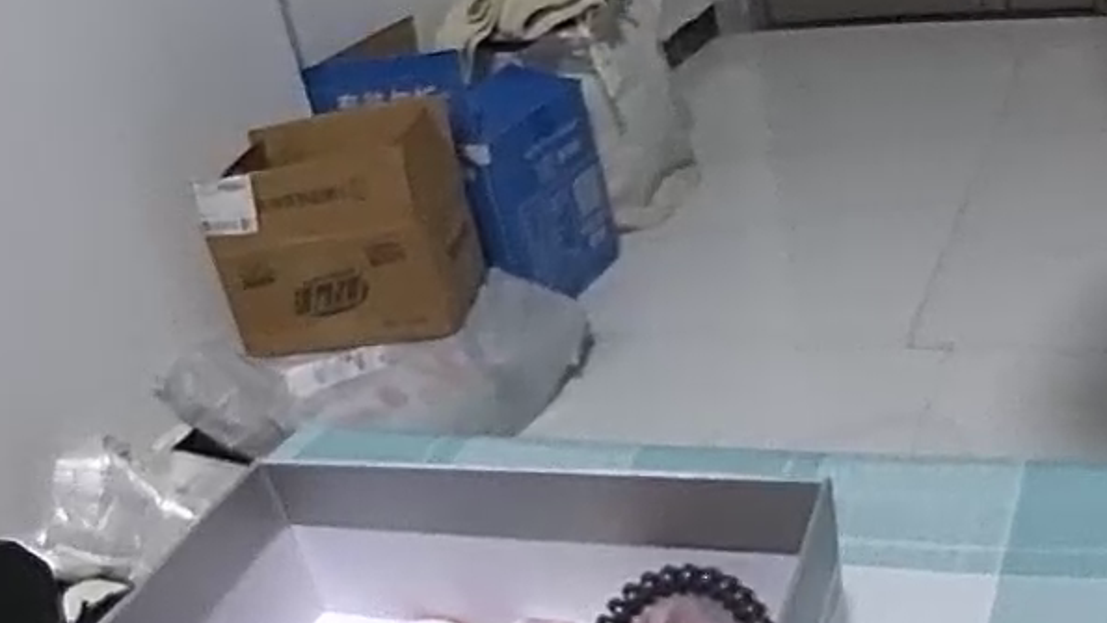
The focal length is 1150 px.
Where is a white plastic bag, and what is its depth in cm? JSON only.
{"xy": [506, 361], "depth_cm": 124.8}
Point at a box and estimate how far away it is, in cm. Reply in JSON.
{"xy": [311, 564], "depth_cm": 36.2}
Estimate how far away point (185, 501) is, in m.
1.082
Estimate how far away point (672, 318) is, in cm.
144.8
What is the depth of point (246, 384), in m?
1.208
